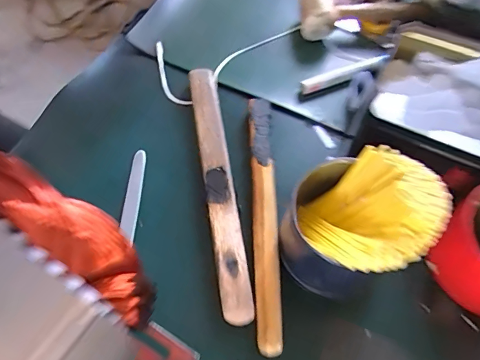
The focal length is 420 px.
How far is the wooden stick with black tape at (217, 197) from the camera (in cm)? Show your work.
Edge pixels: (203, 69), (240, 326)
Physical span across the view ≈ 25.3 cm
Span in pixels = √((240 - 203)² + (326 - 69)²) = 260 px
Distance from the camera = focal length × physical span / span in pixels = 420 × 25.3 / 260 = 40.9 cm
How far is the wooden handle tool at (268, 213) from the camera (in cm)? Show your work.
Edge pixels: (258, 99), (271, 358)
Physical span across the view ≈ 24.7 cm
Span in pixels = √((271 - 258)² + (358 - 99)²) = 259 px
Distance from the camera = focal length × physical span / span in pixels = 420 × 24.7 / 259 = 40.1 cm
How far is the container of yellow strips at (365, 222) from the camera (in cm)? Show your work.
Edge pixels: (282, 264), (442, 179)
Physical span across the view ≈ 14.9 cm
Span in pixels = √((442 - 282)² + (264 - 179)²) = 181 px
Distance from the camera = focal length × physical span / span in pixels = 420 × 14.9 / 181 = 34.6 cm
